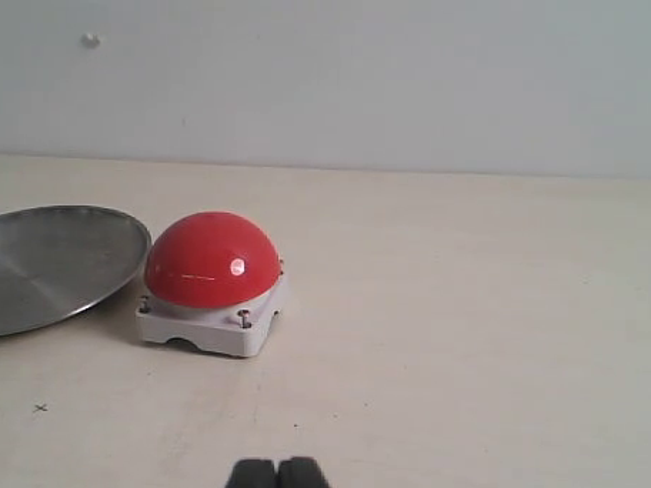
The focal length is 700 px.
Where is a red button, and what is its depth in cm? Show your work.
Position in the image: (212, 260)
Opposite edges: (147, 259), (279, 259)
Apparent size = 279 - 147 = 132 px
Real size ≈ 8.6 cm
Depth = focal length · real size / apparent size = 700 · 8.6 / 132 = 45.6 cm
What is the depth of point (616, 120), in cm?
59.9
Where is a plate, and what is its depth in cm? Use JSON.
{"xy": [16, 271], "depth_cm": 57.5}
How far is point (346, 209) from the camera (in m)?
0.62
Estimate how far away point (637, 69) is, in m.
0.57
